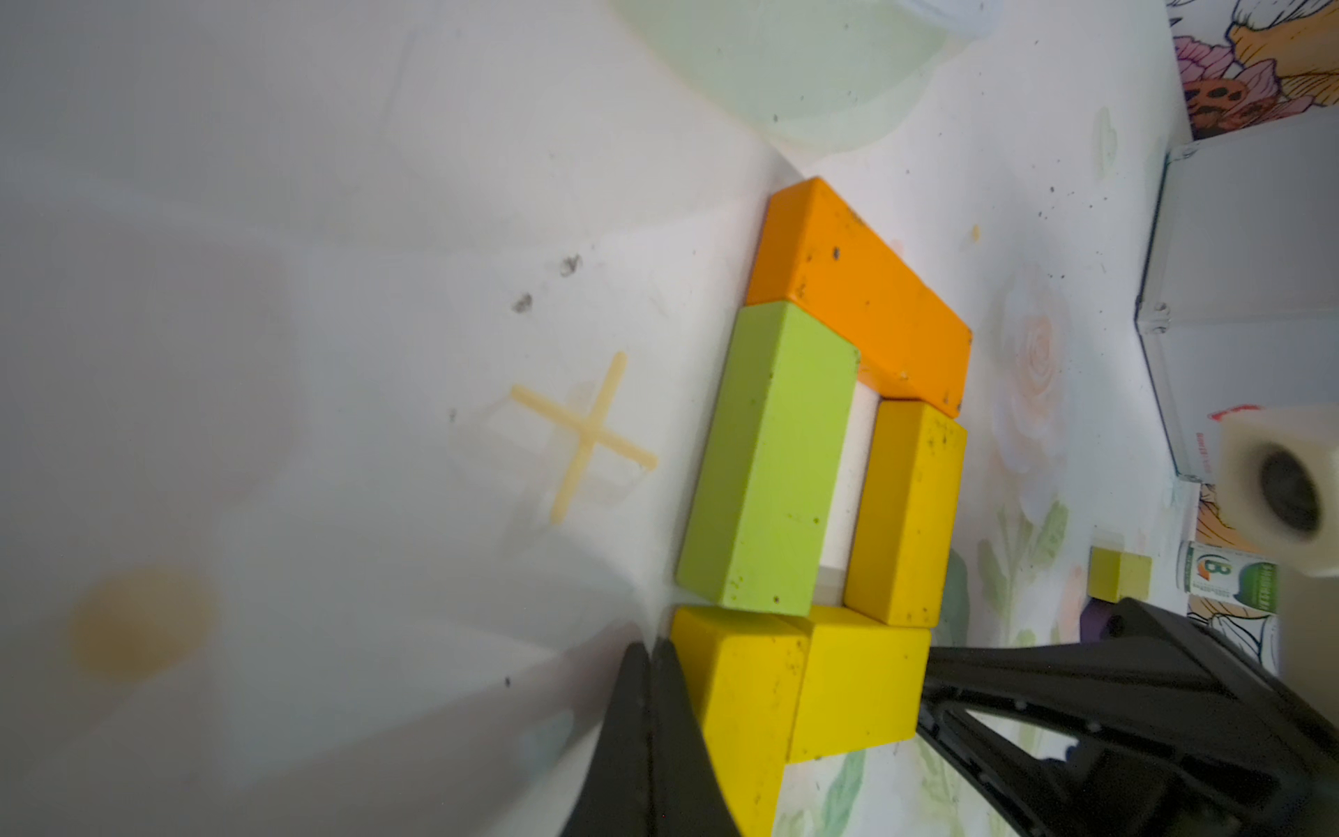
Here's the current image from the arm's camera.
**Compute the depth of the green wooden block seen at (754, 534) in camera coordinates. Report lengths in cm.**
9.5

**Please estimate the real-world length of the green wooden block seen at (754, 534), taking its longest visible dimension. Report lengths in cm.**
5.9

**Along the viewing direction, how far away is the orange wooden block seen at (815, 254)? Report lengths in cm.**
10.4

